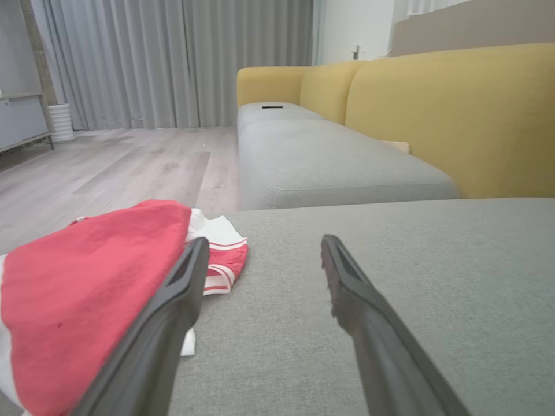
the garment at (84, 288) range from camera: 0.2 metres
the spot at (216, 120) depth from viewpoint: 3.8 metres
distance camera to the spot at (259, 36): 3.5 metres
